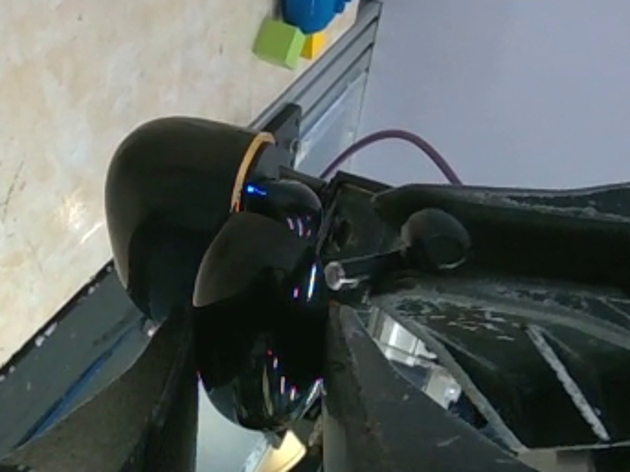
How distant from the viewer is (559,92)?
0.788 meters

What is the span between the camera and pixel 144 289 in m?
0.150

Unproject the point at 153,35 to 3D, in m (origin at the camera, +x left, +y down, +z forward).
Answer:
(0.085, -0.105, 0.410)

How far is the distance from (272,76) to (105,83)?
23.1 centimetres

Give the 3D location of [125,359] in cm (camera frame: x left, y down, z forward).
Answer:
(12.4, 8.0, 51.4)

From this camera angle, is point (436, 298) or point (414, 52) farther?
point (414, 52)

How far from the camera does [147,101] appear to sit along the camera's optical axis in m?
0.430

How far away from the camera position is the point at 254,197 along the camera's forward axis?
13.9 cm

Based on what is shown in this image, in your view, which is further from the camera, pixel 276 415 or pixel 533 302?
pixel 533 302

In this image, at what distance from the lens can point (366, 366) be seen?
11.4 cm

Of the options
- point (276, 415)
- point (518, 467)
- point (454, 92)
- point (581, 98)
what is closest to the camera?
point (518, 467)

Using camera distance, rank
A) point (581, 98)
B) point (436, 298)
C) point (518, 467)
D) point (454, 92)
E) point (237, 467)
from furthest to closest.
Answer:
1. point (237, 467)
2. point (454, 92)
3. point (581, 98)
4. point (436, 298)
5. point (518, 467)

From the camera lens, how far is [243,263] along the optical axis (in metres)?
0.130

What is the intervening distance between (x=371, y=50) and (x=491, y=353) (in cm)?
68.0

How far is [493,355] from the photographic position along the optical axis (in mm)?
198

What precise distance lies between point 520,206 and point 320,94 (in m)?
0.562

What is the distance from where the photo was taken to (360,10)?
79.1 centimetres

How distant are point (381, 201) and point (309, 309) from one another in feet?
0.150

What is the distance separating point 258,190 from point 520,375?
10.2cm

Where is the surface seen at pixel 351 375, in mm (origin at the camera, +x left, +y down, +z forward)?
(-5, 19, 110)

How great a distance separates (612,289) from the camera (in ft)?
0.610

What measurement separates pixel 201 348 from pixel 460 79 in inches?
28.74

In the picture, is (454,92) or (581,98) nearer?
(581,98)
